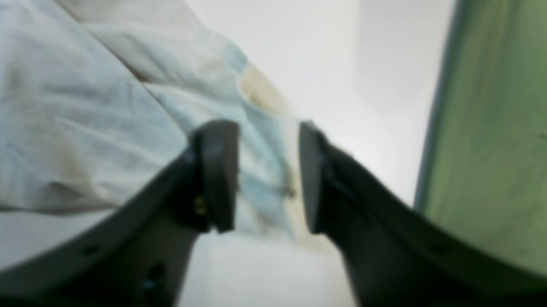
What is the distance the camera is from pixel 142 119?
0.653 feet

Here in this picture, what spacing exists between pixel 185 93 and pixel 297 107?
99 mm

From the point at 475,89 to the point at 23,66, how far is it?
38.8cm

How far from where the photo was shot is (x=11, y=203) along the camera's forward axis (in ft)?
0.660

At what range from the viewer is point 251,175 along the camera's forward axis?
0.224 meters

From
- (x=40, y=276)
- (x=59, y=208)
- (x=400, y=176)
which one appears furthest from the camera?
(x=400, y=176)

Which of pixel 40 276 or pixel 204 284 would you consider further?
pixel 204 284

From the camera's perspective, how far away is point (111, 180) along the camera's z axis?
20.2cm

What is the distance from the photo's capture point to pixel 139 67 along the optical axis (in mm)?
195

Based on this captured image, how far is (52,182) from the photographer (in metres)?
0.192

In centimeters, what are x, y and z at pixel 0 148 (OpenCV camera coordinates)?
(-19.8, -0.4, 18.5)

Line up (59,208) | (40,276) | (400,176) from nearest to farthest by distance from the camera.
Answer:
1. (40,276)
2. (59,208)
3. (400,176)

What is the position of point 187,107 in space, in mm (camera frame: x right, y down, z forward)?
(-66, -35, 203)

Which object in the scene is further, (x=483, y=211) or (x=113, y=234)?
(x=483, y=211)

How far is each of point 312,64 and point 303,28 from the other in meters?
0.032

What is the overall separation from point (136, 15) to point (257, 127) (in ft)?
0.430

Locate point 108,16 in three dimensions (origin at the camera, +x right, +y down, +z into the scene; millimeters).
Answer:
(-129, -107, 204)

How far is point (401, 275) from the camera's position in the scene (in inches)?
2.36

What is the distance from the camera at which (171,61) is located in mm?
197

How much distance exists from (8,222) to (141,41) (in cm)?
18.4

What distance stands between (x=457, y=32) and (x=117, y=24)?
0.303 metres

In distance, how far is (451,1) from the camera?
25.8 centimetres

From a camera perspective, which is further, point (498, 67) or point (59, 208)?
point (498, 67)
